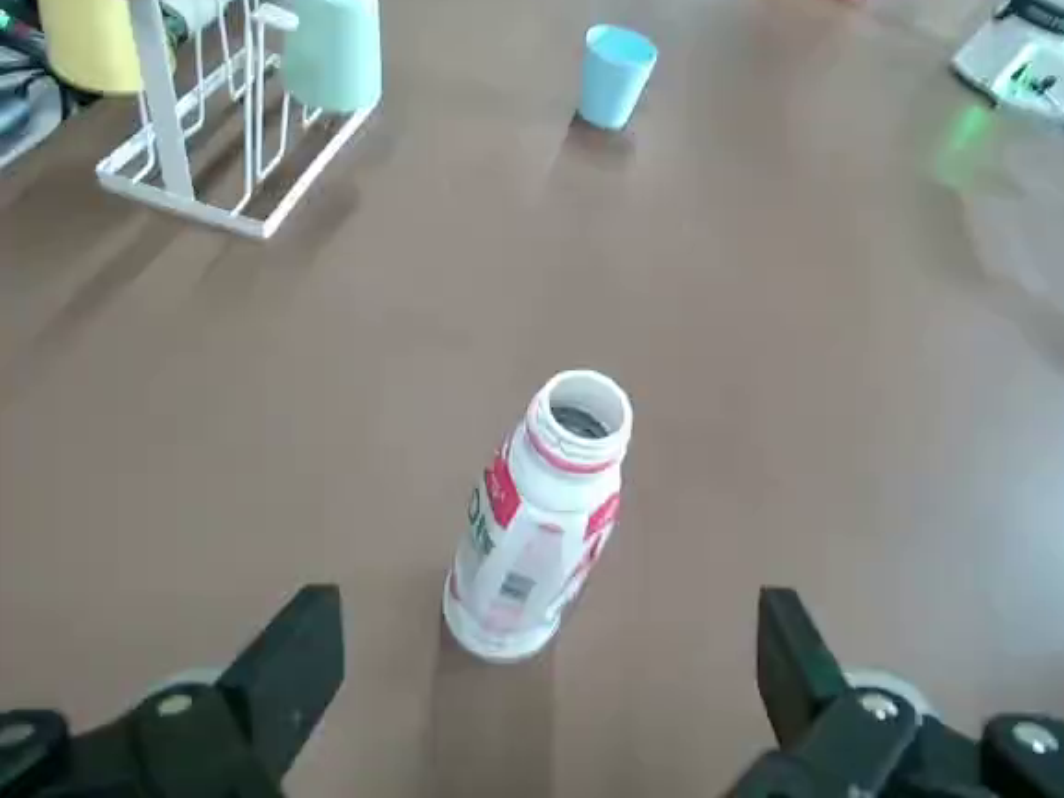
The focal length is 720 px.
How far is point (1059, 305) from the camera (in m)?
0.80
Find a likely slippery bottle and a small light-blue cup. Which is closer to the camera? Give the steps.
Likely slippery bottle: at (543, 507), depth ~ 28.2 cm
Small light-blue cup: at (620, 56), depth ~ 77.7 cm
Depths: 28.2 < 77.7
Closer to the camera: likely slippery bottle
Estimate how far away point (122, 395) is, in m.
0.43
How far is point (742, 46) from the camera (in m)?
1.03
